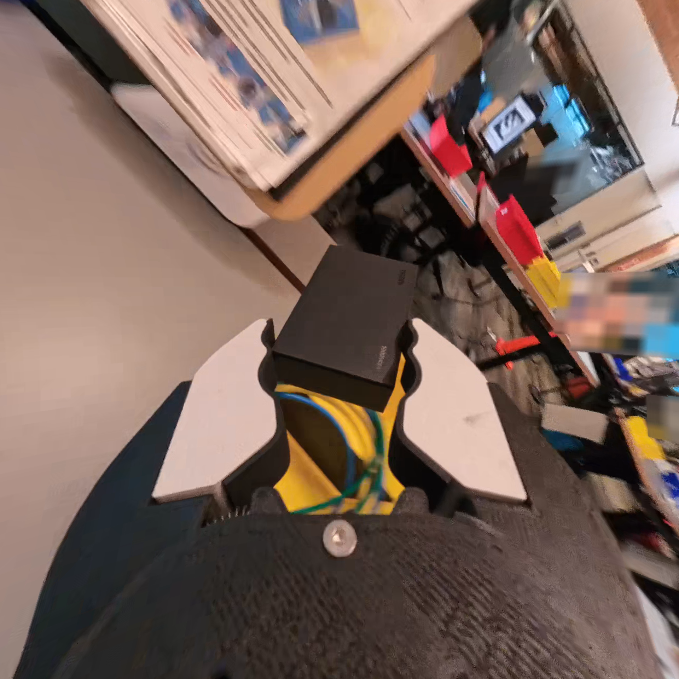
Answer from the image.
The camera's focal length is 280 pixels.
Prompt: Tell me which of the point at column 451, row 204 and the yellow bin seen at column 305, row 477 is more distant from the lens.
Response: The point at column 451, row 204

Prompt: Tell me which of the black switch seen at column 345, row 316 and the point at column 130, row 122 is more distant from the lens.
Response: The point at column 130, row 122

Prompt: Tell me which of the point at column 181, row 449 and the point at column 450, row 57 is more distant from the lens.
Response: The point at column 450, row 57

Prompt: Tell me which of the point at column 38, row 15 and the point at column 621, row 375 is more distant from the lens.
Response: The point at column 621, row 375

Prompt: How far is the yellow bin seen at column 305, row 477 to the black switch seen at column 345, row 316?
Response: 10.1 inches

